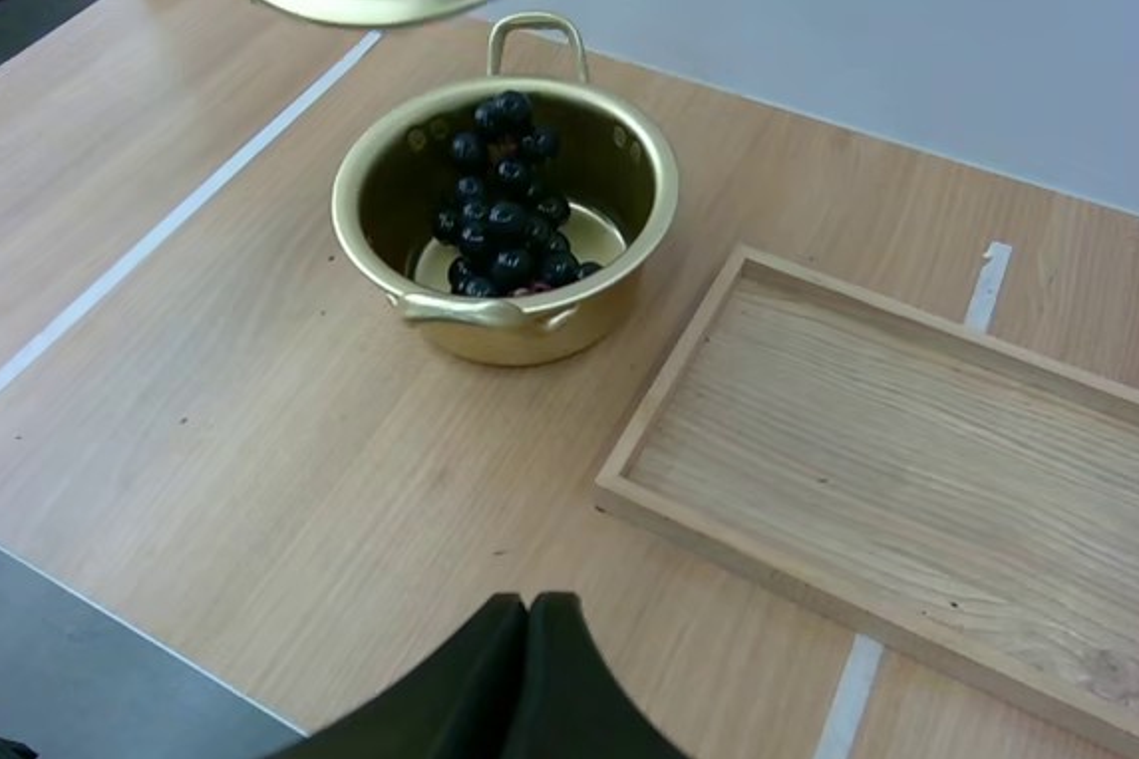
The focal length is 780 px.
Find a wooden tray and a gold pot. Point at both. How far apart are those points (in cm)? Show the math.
Wooden tray: at (1026, 521), depth ≈ 34.3 cm
Gold pot: at (617, 173), depth ≈ 42.2 cm
Gap across the image ≈ 25.6 cm
Depth gap = 42.2 − 34.3 = 7.9 cm
Total distance = √(gap across the image² + depth gap²) = √(25.6² + 7.9²) = 26.8 cm
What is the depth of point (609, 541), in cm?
35.0
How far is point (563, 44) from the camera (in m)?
0.546
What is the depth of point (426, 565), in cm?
34.5
